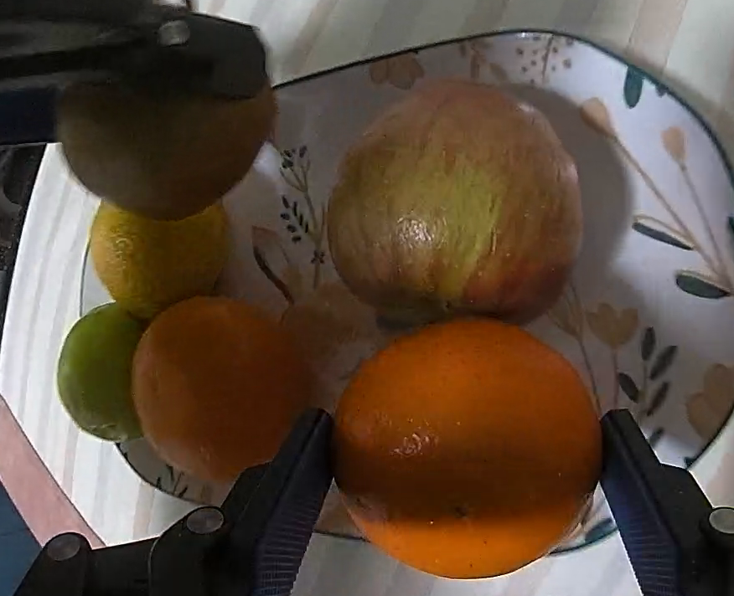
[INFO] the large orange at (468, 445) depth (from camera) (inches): 3.7
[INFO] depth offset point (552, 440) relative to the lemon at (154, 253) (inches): -3.2
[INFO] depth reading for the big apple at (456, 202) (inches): 4.2
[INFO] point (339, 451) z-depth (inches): 4.3
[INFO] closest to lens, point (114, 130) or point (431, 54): point (114, 130)
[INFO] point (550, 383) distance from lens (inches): 3.9
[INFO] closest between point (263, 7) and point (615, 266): point (615, 266)
